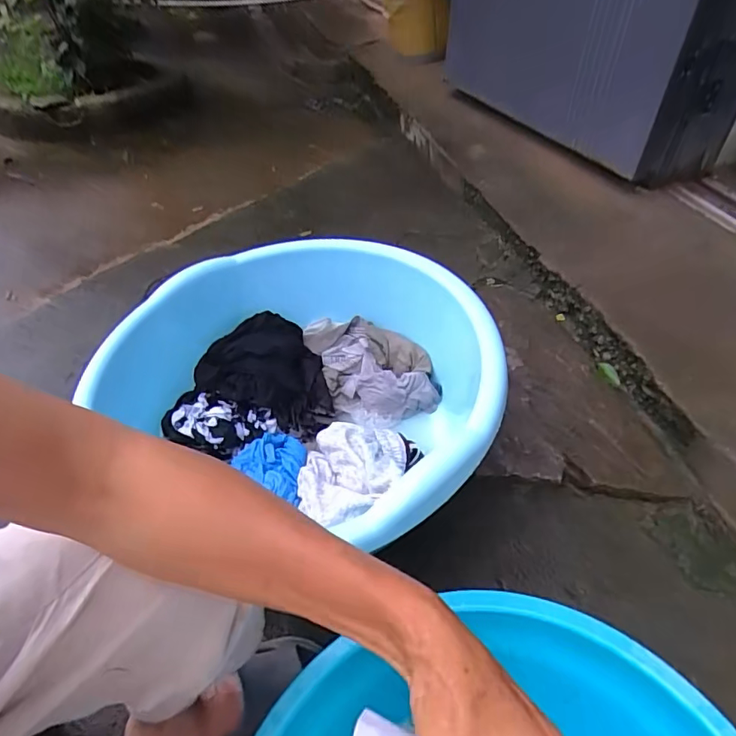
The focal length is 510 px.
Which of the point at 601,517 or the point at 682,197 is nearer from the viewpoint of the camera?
the point at 601,517

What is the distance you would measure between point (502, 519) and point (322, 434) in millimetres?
291

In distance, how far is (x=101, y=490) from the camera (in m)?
0.285

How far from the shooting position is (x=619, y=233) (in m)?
1.183

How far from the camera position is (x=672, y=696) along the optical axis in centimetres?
47.7

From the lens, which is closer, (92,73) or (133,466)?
(133,466)

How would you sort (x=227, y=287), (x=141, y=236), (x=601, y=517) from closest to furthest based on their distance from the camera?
1. (x=601, y=517)
2. (x=227, y=287)
3. (x=141, y=236)

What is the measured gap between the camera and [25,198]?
1.602m

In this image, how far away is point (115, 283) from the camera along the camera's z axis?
126.4 cm

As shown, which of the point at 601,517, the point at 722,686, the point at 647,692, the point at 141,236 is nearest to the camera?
the point at 647,692

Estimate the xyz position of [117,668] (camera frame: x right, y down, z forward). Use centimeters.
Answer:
(-17.8, 21.4, 36.4)

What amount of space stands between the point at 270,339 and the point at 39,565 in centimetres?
55.9

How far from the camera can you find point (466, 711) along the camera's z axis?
24.4cm

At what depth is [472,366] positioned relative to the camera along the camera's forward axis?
0.806 meters

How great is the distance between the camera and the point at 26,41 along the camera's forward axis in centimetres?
175.0

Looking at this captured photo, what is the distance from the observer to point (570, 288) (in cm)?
106.1

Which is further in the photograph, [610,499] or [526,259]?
[526,259]

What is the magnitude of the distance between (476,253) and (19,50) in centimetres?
174.3

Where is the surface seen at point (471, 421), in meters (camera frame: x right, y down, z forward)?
(0.124, 0.065, 0.615)

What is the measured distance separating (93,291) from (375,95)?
115.6 centimetres

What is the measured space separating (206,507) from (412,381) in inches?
22.57

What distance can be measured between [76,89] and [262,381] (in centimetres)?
162.5

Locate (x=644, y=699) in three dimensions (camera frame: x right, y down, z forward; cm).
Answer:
(26.5, 31.9, 49.2)
